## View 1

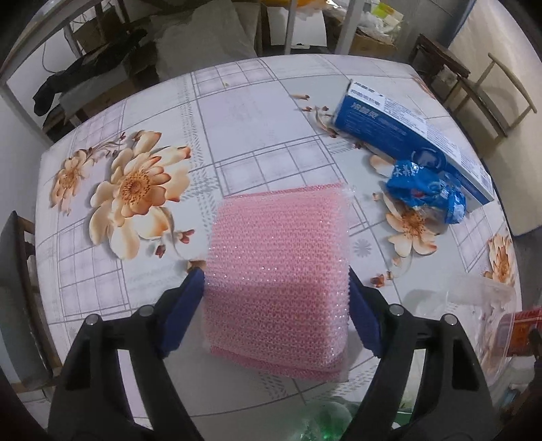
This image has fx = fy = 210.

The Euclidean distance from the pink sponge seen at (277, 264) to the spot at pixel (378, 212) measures 11.1 centimetres.
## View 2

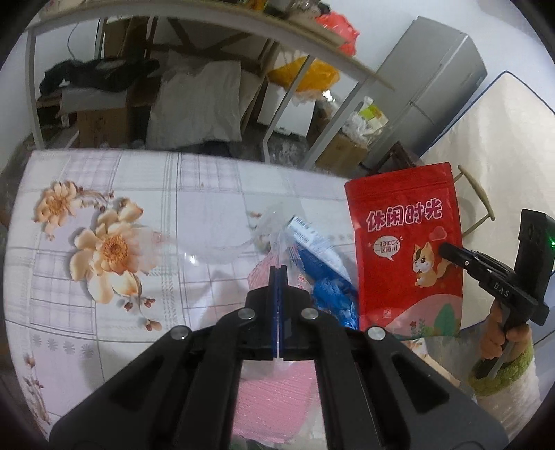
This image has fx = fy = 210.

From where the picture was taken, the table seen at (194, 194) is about 28.1 centimetres away.
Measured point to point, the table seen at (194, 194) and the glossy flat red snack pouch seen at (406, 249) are 27.8 centimetres apart.
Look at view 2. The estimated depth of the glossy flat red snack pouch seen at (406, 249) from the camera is 20.6 centimetres.
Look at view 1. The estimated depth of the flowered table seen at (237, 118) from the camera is 18.8 centimetres.
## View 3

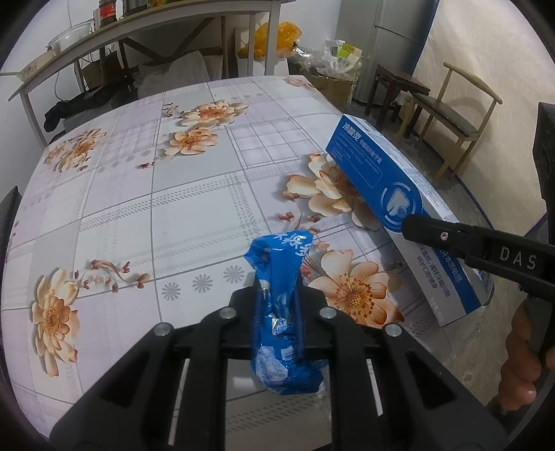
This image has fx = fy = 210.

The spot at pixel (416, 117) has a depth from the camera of 113.7 centimetres.
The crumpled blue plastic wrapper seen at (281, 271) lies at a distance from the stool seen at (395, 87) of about 141.5 centimetres.
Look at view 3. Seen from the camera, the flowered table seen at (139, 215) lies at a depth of 17.3 centimetres.
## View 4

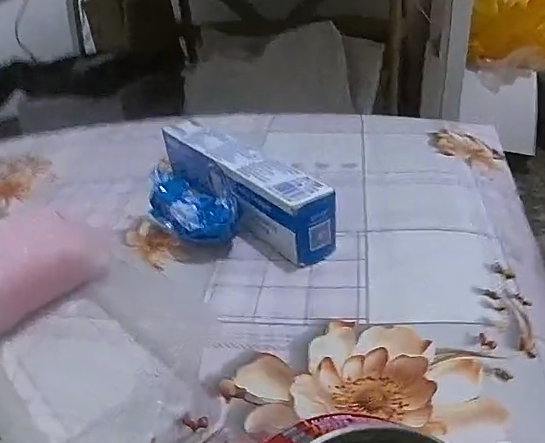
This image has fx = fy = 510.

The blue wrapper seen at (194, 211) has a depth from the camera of 33.1 centimetres.
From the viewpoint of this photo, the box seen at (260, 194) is 32.9 centimetres away.
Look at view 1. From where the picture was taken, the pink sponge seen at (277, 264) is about 9.6 centimetres away.
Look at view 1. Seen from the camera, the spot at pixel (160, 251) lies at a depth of 14.0 centimetres.
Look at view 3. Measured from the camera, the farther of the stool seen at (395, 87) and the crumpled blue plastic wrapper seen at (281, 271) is the stool.
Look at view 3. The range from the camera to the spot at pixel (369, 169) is 16.6 centimetres.
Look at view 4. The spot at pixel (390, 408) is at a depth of 22.0 centimetres.
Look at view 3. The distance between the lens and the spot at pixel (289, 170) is 22.2 centimetres.
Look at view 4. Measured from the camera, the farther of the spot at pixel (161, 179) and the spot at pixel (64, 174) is the spot at pixel (64, 174).
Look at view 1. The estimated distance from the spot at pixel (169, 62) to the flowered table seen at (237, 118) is 75.7 centimetres.
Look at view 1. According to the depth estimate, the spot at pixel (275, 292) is 9.2 centimetres from the camera.
